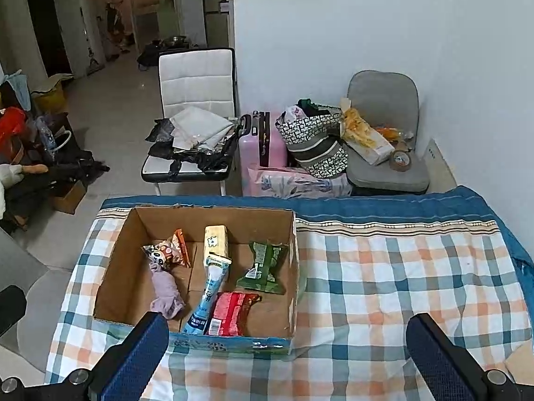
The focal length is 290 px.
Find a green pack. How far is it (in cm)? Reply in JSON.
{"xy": [263, 267], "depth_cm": 50.9}
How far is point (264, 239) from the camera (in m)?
0.593
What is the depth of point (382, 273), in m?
0.573
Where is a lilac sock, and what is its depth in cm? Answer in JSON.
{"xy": [165, 288], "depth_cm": 48.4}
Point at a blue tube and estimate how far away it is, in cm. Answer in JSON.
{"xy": [209, 293], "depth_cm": 47.2}
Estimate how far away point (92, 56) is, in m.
3.072
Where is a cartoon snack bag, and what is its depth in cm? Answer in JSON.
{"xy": [167, 249], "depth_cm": 52.3}
